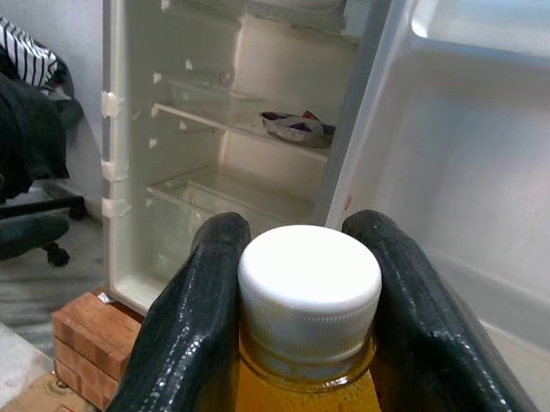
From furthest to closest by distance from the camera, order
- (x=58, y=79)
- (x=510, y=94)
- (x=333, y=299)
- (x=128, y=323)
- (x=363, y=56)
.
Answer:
1. (x=58, y=79)
2. (x=128, y=323)
3. (x=363, y=56)
4. (x=510, y=94)
5. (x=333, y=299)

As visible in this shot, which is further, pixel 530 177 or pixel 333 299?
pixel 530 177

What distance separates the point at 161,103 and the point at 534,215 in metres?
0.629

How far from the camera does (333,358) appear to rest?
64mm

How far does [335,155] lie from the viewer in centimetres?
40.5

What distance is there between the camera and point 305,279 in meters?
0.064

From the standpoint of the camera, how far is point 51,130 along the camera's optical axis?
3.182 feet

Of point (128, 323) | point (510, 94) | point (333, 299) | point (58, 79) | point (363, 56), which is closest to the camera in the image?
point (333, 299)

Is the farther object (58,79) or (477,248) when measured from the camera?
(58,79)

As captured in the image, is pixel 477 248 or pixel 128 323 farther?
pixel 128 323

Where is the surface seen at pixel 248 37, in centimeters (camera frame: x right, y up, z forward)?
(-6.2, 39.6, 83.0)

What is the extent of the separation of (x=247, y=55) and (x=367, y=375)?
2.869 ft

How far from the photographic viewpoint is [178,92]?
66.9 centimetres

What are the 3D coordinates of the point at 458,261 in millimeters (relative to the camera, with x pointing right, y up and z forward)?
(181, -57, 342)

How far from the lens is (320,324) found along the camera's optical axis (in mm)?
60

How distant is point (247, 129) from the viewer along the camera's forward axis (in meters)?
0.623

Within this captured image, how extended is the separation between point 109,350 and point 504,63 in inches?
30.55

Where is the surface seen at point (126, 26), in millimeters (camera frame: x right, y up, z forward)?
(-243, 291, 571)

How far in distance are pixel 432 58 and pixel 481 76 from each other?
4.1cm

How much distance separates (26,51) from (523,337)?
1.342 m

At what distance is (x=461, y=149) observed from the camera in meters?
0.315

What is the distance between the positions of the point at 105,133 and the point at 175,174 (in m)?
0.211

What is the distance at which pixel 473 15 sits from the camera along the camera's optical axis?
0.257 metres
